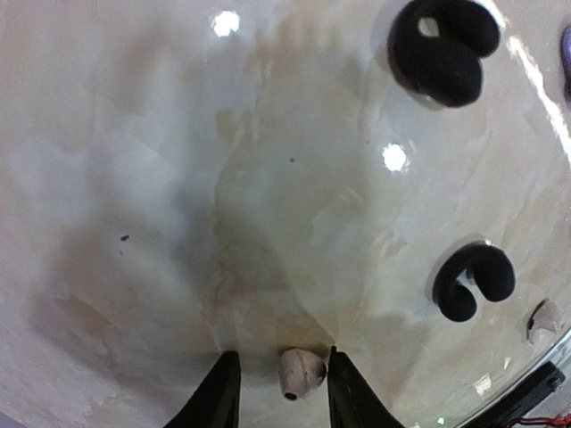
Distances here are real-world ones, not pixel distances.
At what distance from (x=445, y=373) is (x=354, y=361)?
5.6 centimetres

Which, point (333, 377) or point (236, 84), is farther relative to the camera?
point (333, 377)

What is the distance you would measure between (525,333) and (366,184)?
0.439ft

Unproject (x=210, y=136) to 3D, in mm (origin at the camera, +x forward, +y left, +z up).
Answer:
(63, 16, 16)

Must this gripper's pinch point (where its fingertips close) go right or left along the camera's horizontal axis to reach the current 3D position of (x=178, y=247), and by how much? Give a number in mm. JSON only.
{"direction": "left", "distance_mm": 27}

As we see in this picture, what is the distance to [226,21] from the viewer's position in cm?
5.3

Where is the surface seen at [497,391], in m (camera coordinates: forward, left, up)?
(0.140, -0.140, -0.119)

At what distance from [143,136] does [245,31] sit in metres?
0.03

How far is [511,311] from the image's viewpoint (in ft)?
0.33

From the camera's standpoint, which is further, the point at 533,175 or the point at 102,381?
the point at 102,381

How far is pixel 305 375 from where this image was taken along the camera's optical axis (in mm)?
83

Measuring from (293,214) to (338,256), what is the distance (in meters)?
0.02

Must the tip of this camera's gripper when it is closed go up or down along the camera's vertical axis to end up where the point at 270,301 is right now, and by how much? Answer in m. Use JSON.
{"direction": "up", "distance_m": 0.027}

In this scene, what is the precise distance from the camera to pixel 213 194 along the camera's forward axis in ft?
0.23

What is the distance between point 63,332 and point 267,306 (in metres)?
0.08

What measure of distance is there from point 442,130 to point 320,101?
0.03 meters

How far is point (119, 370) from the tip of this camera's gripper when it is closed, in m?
0.06

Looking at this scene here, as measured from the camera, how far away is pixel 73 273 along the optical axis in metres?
0.07

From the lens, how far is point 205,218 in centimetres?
7.1

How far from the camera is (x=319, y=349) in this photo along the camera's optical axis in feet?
0.31

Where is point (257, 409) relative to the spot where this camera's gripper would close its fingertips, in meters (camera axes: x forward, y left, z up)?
(0.016, 0.011, -0.031)

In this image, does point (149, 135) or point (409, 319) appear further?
point (409, 319)

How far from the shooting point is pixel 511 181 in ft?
0.24

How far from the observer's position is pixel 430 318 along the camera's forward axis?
0.308ft

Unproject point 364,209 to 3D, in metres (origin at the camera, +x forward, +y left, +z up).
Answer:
(0.073, -0.020, 0.000)
